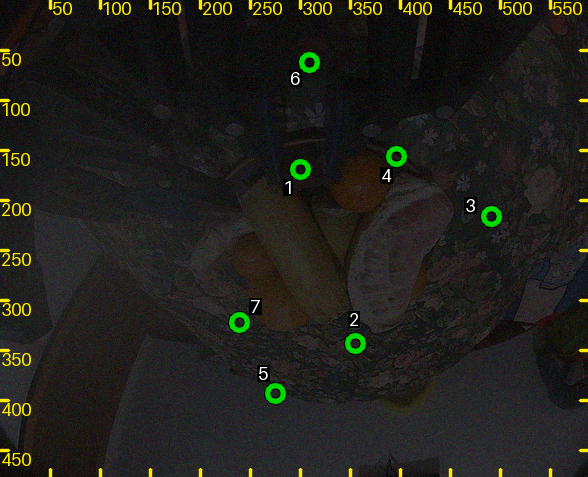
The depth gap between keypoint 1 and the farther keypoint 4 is 0.021 m.
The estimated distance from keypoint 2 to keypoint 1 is 0.322 m.
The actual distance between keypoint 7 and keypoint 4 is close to 0.301 m.
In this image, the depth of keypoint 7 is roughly 0.334 m.
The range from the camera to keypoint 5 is 1.269 m.
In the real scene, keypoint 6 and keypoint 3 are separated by 0.183 m, point to point.
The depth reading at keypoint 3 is 0.155 m.
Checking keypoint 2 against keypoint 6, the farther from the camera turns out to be keypoint 2.
